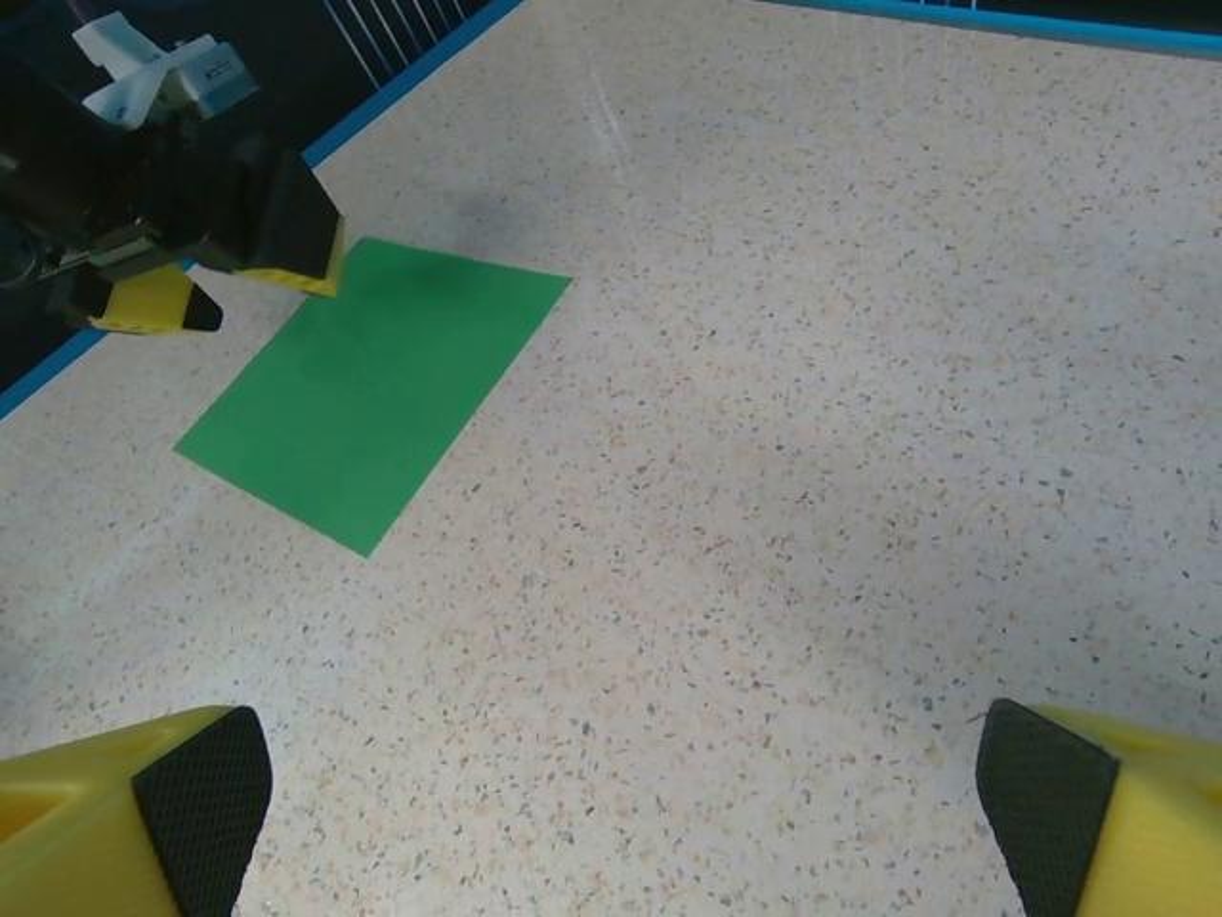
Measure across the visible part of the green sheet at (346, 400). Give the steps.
Actual span ≈ 19.3 cm
Endpoints: (270, 503), (454, 256)
Apparent span = sqrt((454 - 270)^2 + (503 - 256)^2) = 308 px
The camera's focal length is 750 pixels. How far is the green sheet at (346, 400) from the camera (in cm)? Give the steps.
Depth = focal length * actual span / apparent span = 750 * 19.3 / 308 = 47.0 cm
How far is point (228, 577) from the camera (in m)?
0.392
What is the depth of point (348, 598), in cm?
35.8
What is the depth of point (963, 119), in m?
0.408
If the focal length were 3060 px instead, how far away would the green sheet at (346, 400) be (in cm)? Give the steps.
Depth = focal length * actual span / apparent span = 3060 * 19.3 / 308 = 191.7 cm
